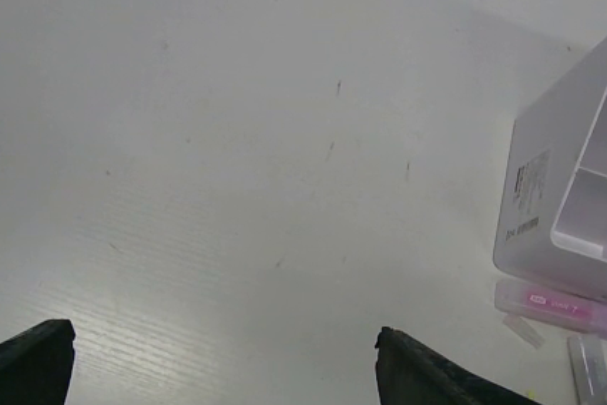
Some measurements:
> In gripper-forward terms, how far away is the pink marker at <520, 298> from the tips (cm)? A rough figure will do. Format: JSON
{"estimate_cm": 17}
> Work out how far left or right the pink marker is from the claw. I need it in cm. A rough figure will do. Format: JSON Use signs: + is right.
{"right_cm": 21}
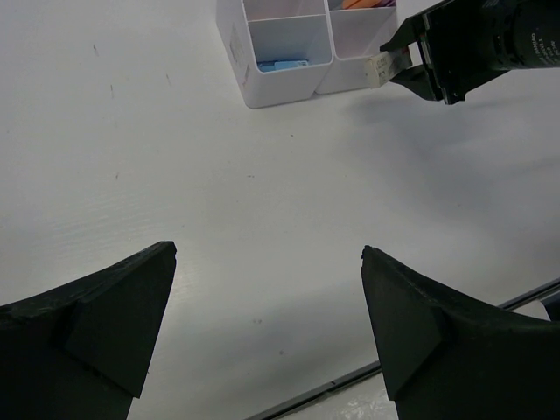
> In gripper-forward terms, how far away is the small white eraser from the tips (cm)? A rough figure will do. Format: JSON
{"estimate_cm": 26}
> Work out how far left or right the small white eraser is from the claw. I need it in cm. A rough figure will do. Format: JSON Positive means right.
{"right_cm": 11}
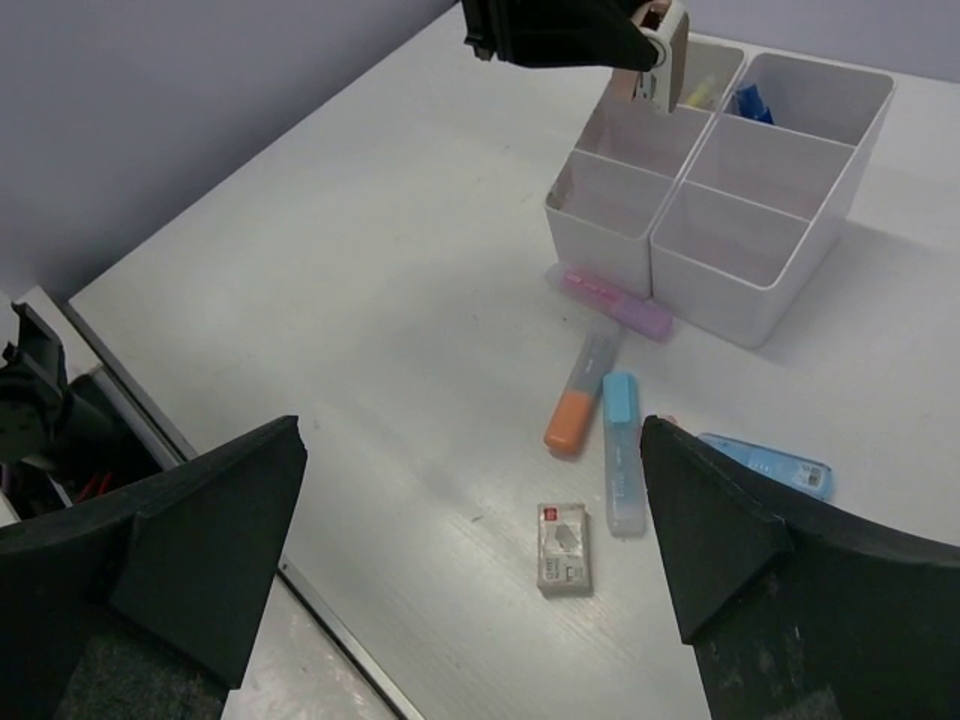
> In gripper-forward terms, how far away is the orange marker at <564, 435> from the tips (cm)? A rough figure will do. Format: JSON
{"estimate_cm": 14}
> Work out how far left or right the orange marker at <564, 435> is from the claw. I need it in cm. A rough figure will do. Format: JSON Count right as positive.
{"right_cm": 5}
